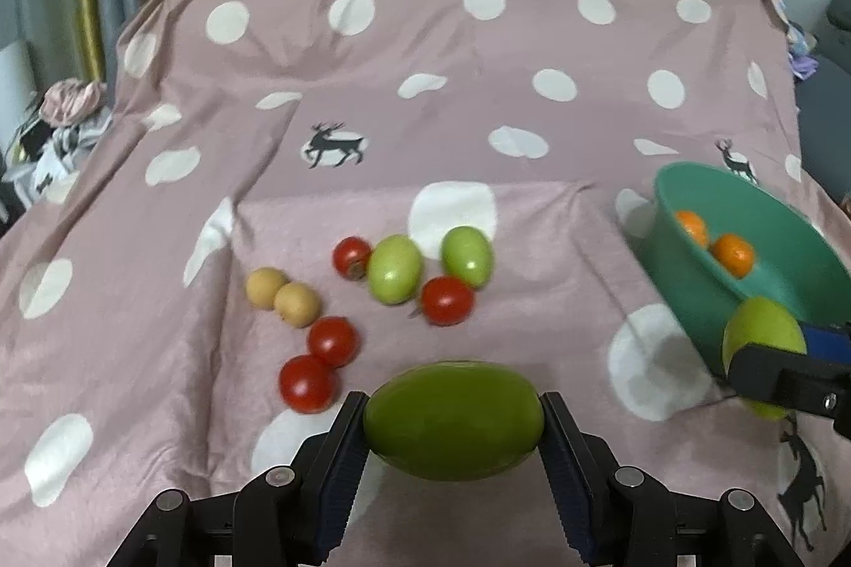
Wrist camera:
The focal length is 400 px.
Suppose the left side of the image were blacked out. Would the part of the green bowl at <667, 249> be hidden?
No

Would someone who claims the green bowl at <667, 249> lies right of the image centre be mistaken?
No

